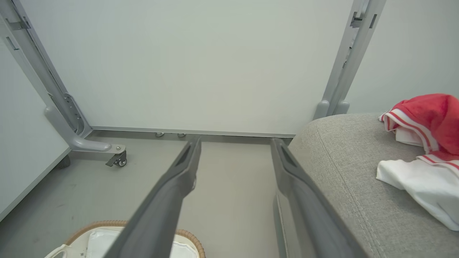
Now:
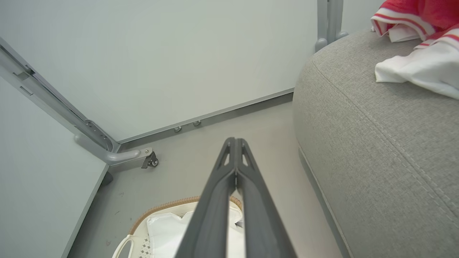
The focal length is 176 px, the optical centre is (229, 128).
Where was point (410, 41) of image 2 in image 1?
[413, 146]
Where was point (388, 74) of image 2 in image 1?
[390, 178]
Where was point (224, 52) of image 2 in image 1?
[233, 80]
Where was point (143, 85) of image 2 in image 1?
[141, 81]
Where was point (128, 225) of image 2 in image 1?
[66, 225]
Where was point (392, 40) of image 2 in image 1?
[397, 139]
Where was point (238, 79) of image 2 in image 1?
[237, 109]
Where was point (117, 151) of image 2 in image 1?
[85, 136]
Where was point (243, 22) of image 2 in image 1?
[261, 60]
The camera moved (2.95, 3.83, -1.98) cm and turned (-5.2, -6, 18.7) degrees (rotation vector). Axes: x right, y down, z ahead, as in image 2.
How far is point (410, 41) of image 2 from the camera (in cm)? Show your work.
Same point in image 1: (413, 146)
Lens distortion: too large to triangulate
Estimated depth ≈ 23.5 cm
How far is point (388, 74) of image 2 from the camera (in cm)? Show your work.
Same point in image 1: (390, 178)
Lens distortion: too large to triangulate
Estimated depth ≈ 20.7 cm
